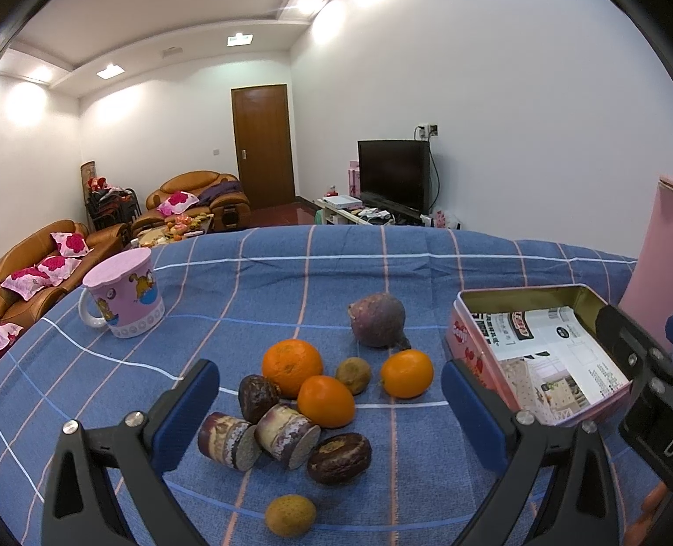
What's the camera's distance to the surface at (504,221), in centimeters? Approximately 113.1cm.
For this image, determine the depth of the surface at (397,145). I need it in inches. 60.6in, roughly.
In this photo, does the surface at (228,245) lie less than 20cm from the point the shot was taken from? no
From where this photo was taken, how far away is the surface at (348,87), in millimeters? About 2135mm from the camera.
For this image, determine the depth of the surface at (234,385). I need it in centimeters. It's 19.3cm away.
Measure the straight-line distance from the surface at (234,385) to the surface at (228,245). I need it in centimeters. I'd say 20.6cm.
